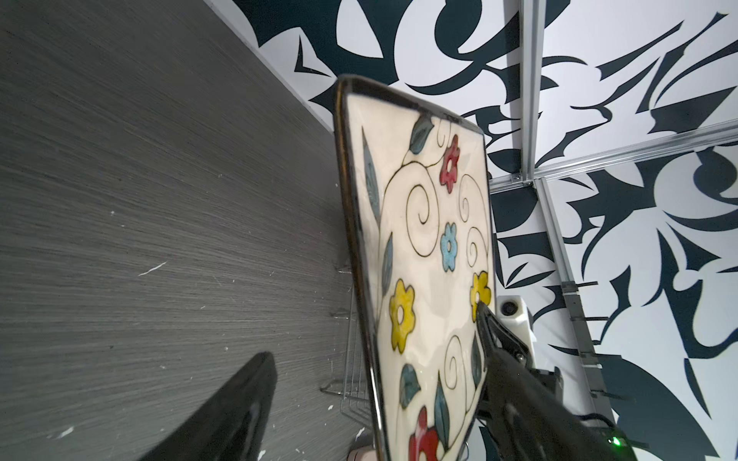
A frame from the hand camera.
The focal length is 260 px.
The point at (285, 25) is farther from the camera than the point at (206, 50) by 8.0 cm.
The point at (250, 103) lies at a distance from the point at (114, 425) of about 36.4 cm.
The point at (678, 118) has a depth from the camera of 61.5 cm.
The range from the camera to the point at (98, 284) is 21.2 cm.
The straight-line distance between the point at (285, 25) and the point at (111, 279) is 39.9 cm.
